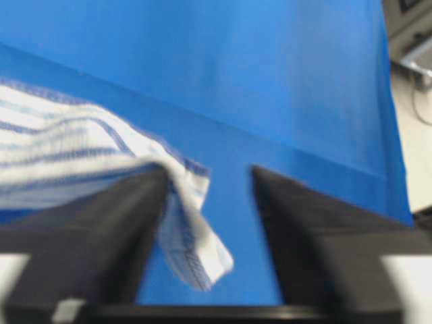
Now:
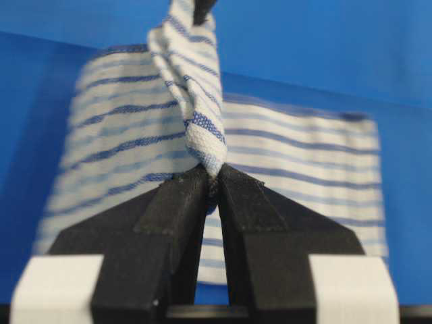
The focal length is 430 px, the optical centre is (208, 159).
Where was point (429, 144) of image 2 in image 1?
[223, 167]
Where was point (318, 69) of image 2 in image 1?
[114, 60]
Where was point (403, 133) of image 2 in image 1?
[198, 151]
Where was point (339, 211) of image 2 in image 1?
hidden
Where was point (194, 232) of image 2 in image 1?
on the gripper
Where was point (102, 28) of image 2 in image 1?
out of view
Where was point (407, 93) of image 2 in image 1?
[211, 106]
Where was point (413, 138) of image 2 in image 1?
[207, 157]
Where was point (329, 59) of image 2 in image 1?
[130, 51]
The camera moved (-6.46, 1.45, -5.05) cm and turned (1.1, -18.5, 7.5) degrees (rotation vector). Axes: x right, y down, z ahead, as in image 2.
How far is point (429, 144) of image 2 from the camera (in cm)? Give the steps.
Match in image 1: (223, 167)
Lens distortion: small
Corrected for the turn = (223, 167) rotated by (-1.1, 18.5, -7.5) degrees = (370, 164)
Disparity in x = 370 - 429 = -59 px
Pixels from centre = 370 - 208 = 162 px
Depth = (focal length * move right - pixels from centre * move ahead) / disparity = (430 * (-6.46) - 162 * (-5.05)) / (-59) = (-2777.8 - (-818.1)) / (-59) = -1959.7 / (-59) = 33.2 cm
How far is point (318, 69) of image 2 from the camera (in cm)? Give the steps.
Match in image 1: (114, 60)
Lens distortion: small
Corrected for the turn = (114, 60) rotated by (-1.1, 18.5, -7.5) degrees = (243, 75)
Disparity in x = 243 - 318 = -75 px
Pixels from centre = 243 - 208 = 35 px
Depth = (focal length * move right - pixels from centre * move ahead) / disparity = (430 * (-6.46) - 35 * (-5.05)) / (-75) = (-2777.8 - (-176.75)) / (-75) = -2601.05 / (-75) = 34.7 cm
